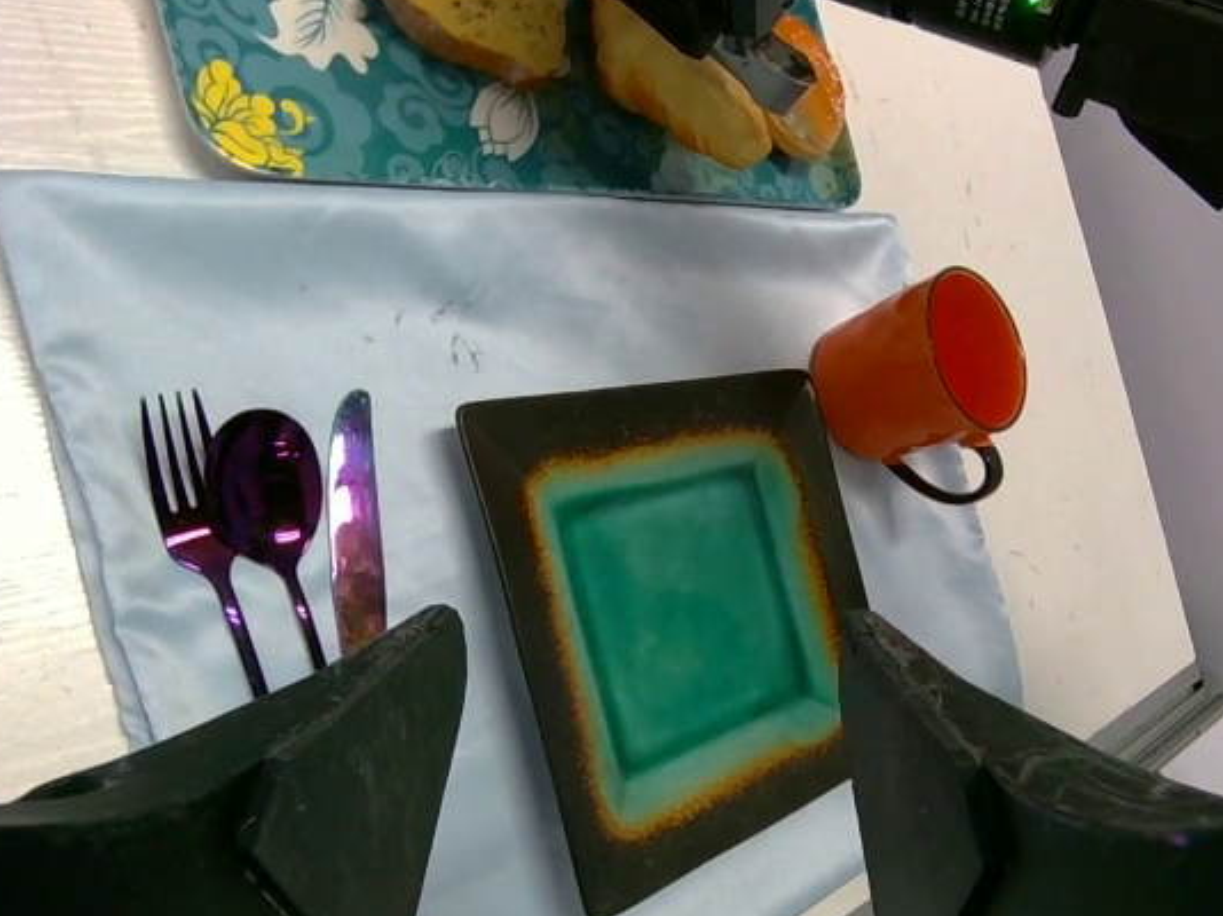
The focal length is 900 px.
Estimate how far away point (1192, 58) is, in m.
0.266
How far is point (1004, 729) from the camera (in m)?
0.093
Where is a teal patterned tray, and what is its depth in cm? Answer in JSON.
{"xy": [303, 83], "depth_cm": 34.9}
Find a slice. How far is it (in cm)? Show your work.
Location: (498, 21)
Edges: (401, 28), (564, 28)
Apparent size = 564 - 401 = 163 px
True size: about 7.2 cm
Distance from the camera = focal length * true size / apparent size = 900 * 7.2 / 163 = 39.8 cm
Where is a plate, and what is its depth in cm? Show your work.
Location: (669, 532)
Edges: (631, 388), (747, 836)
Apparent size = sqrt((747 - 631)^2 + (836 - 388)^2) = 463 px
True size: about 20.6 cm
Distance from the camera = focal length * true size / apparent size = 900 * 20.6 / 463 = 40.0 cm
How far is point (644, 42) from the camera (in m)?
0.400
